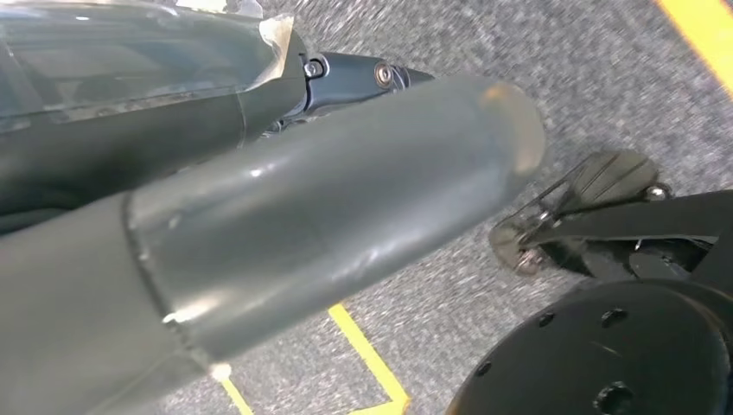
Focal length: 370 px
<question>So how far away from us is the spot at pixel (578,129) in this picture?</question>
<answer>I'd say 15.9 inches.</answer>
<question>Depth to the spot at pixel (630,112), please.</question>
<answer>Roughly 15.0 inches from the viewpoint.</answer>
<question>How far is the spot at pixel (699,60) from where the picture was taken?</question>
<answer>The camera is 13.7 inches from the spot at pixel (699,60).</answer>
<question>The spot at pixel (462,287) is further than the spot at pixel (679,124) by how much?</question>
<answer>Roughly 5.8 inches farther from the camera.</answer>
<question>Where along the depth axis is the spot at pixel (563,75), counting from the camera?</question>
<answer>The camera is 15.7 inches from the spot at pixel (563,75).</answer>
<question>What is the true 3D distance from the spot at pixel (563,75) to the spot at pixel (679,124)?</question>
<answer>~4.7 inches</answer>
